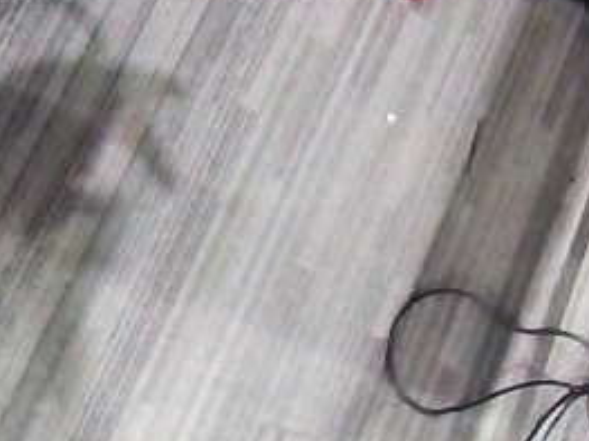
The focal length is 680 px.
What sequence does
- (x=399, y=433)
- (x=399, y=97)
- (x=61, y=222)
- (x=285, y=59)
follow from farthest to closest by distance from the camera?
(x=399, y=433) > (x=399, y=97) > (x=285, y=59) > (x=61, y=222)

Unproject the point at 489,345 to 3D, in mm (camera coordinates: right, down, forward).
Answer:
(242, 151, 860)

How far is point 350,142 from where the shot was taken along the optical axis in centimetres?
74.6

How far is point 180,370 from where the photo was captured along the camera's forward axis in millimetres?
713

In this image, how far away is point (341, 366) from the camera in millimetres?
785

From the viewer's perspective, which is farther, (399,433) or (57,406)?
(399,433)

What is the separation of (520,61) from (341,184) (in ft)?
0.931

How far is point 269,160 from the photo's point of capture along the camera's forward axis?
71.4cm

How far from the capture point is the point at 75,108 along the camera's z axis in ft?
2.080

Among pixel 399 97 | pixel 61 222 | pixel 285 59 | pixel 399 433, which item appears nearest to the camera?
pixel 61 222

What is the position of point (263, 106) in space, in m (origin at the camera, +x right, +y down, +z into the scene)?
(-0.031, -0.120, 0.702)

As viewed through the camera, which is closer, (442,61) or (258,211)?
(258,211)

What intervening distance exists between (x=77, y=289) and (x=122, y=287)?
41 millimetres

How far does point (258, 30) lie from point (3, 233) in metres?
0.310

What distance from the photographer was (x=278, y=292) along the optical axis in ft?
2.431

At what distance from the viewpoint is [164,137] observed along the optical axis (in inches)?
26.34

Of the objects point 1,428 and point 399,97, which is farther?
point 399,97

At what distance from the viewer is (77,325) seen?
2.190 ft

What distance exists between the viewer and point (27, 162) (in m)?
0.626

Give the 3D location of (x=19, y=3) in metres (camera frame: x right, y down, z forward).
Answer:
(-0.246, -0.195, 0.600)

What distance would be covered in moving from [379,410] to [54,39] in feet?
1.748

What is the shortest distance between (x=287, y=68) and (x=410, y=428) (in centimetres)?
44.5

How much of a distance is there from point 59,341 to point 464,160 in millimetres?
481
